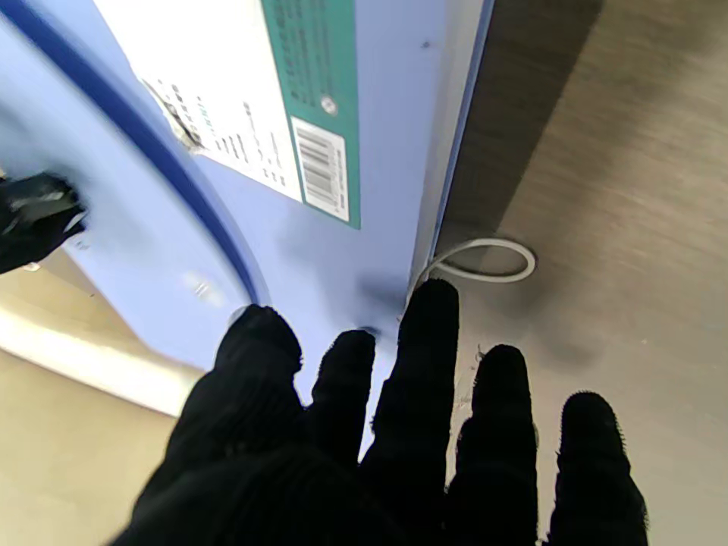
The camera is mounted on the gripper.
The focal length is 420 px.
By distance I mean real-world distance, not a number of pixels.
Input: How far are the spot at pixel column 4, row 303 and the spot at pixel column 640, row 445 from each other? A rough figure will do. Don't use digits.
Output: eighty-four centimetres
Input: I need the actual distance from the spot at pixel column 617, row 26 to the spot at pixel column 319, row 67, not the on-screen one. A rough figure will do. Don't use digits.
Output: six centimetres
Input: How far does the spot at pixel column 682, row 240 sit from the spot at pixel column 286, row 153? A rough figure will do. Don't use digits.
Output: eleven centimetres
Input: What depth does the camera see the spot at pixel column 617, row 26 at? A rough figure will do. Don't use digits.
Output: eight centimetres
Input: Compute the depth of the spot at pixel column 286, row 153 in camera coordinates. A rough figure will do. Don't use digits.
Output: eleven centimetres
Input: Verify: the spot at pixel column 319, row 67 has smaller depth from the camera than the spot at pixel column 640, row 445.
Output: yes
